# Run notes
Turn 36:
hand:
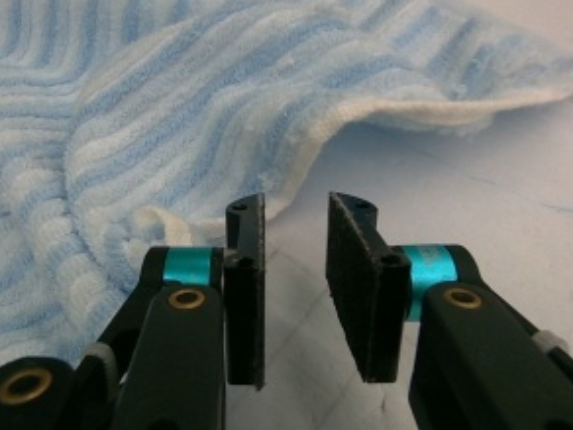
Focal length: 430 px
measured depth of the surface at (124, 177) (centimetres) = 12.8
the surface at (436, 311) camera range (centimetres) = 6.7
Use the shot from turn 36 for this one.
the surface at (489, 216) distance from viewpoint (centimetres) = 13.4
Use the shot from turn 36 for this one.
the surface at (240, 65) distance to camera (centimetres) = 14.5
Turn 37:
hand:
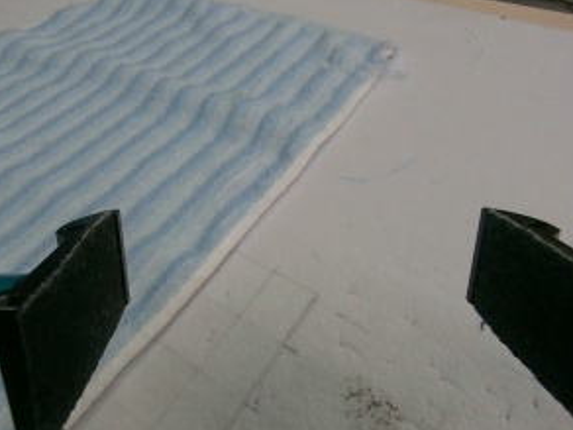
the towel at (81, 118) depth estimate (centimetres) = 23.9
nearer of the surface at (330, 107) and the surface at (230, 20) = surface at (330, 107)
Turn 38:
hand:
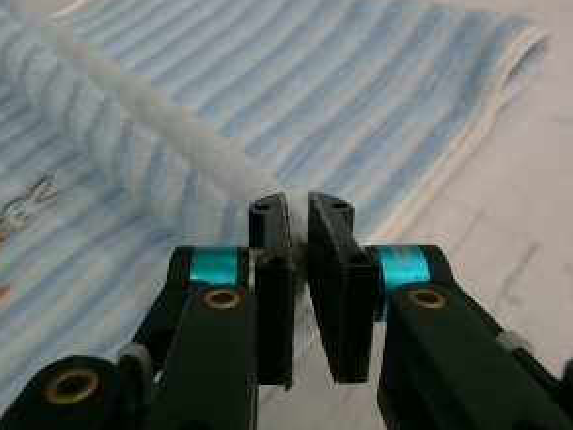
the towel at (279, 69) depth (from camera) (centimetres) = 22.1
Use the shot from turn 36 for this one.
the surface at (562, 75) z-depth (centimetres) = 14.6
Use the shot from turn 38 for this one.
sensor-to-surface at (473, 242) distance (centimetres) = 15.5
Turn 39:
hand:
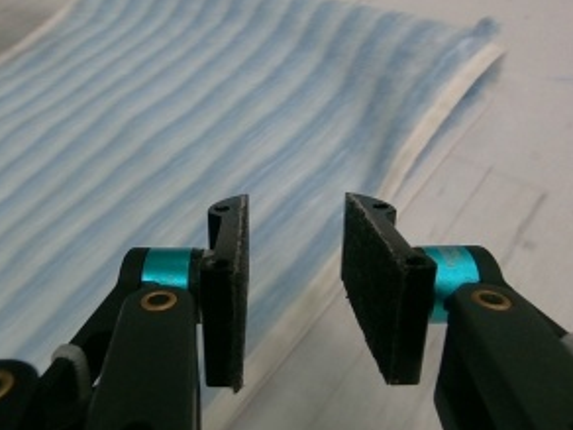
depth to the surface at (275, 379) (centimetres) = 12.9
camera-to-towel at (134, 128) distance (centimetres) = 20.7
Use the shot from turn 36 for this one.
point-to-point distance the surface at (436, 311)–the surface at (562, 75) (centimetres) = 11.9
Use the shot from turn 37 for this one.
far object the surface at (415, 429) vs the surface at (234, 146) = surface at (234, 146)
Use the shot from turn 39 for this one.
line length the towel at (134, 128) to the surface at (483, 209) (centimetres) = 15.9
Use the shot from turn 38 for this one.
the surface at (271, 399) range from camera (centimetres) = 12.8
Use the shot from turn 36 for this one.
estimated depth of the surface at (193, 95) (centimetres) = 14.2
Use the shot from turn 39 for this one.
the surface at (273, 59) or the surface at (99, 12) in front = surface at (273, 59)
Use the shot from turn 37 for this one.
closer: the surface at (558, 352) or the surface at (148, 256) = surface at (558, 352)
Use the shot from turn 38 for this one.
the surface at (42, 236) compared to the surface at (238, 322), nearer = surface at (238, 322)
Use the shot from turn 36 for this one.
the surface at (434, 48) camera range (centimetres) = 15.9
